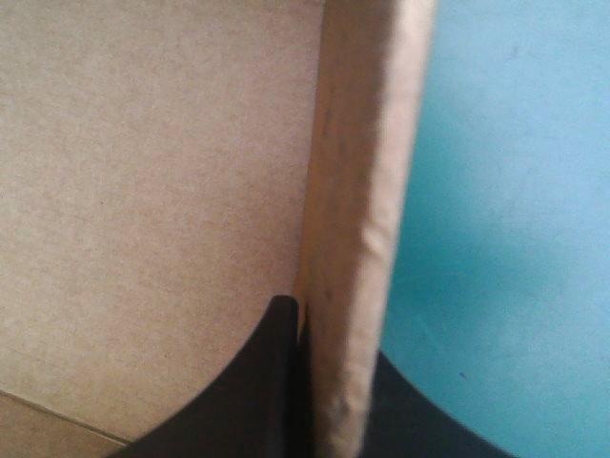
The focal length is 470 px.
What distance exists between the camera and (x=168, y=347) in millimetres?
164

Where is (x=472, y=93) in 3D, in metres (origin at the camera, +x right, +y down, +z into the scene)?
(0.050, -0.034, 0.142)

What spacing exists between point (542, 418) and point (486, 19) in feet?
0.403

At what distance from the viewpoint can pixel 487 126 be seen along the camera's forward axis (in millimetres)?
142

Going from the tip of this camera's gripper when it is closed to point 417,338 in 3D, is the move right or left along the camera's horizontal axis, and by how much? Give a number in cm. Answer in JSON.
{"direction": "right", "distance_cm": 3.6}

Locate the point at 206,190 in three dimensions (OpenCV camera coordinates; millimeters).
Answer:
(-32, -5, 153)

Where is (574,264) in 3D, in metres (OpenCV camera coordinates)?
(0.080, 0.017, 0.141)

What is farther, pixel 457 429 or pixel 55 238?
pixel 55 238

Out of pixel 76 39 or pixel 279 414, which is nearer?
pixel 279 414

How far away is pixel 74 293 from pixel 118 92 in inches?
2.88

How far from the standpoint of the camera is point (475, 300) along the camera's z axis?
0.489ft

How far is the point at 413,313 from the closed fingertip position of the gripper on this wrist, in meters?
0.048

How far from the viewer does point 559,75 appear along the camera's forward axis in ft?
0.445

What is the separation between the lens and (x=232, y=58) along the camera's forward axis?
14.5cm

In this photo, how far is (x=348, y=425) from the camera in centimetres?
6.8

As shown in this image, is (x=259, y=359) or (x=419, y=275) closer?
(x=259, y=359)

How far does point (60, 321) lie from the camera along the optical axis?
0.566 feet

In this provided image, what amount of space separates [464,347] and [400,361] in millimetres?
21

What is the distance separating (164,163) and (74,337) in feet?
0.243

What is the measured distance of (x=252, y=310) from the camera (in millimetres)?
156

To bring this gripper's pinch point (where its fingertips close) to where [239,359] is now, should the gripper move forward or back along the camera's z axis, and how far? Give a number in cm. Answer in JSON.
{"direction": "back", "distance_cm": 3.5}

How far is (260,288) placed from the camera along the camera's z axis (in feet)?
0.505

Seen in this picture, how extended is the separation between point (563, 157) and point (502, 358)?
0.064m

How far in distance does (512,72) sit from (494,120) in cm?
1.4

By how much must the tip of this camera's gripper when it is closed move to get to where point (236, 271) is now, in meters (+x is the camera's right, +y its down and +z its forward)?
(-0.023, -0.011, 0.032)
